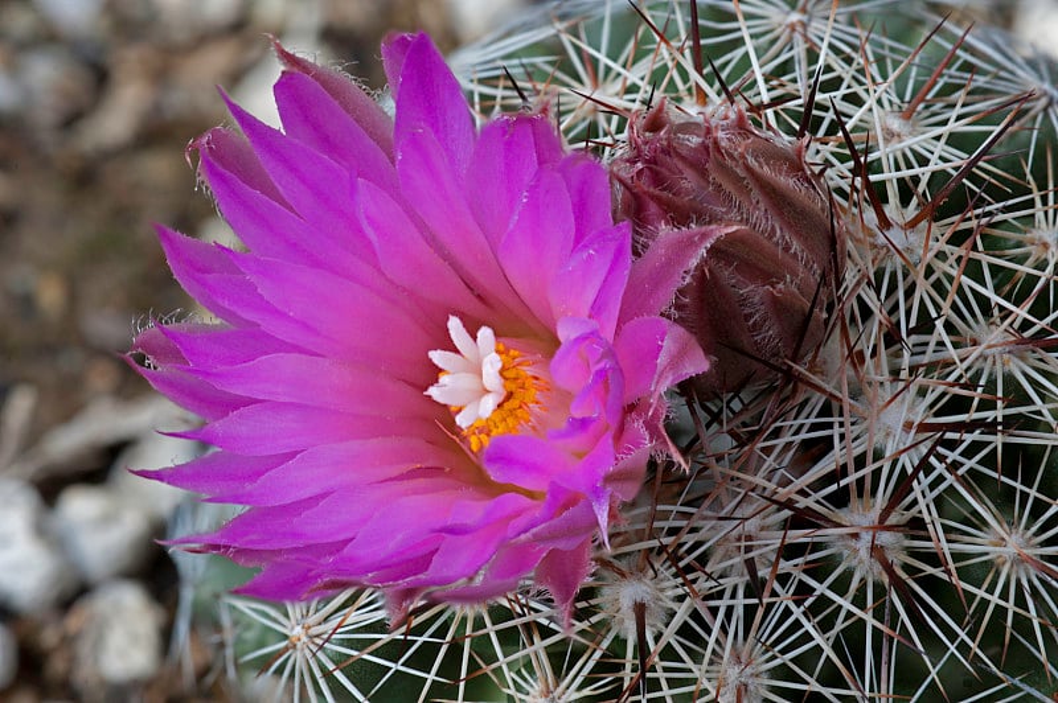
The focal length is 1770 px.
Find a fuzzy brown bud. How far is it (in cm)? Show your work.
Location: (745, 243)
Edge pixels: (663, 103), (792, 360)
Size in the image = sqrt((792 - 663)^2 + (360 - 103)^2) = 288 px
True size: about 2.4 cm
Depth = focal length * true size / size in the image = 1770 * 2.4 / 288 = 14.8 cm
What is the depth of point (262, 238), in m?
0.150
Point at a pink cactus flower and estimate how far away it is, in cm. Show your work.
Location: (411, 344)
Edge pixels: (277, 46), (499, 593)
Size in the image = sqrt((499 - 277)^2 + (593 - 46)^2) = 590 px
True size: about 4.9 cm
Depth = focal length * true size / size in the image = 1770 * 4.9 / 590 = 14.7 cm
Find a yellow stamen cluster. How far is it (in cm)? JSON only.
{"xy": [511, 402], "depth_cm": 15.9}
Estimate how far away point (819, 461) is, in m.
0.156
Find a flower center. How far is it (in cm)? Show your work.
Location: (484, 385)
Edge pixels: (448, 317), (515, 431)
Size in the image = sqrt((515 - 448)^2 + (431 - 317)^2) = 132 px
True size: about 1.2 cm
Depth = focal length * true size / size in the image = 1770 * 1.2 / 132 = 16.1 cm
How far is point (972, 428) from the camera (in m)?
0.154
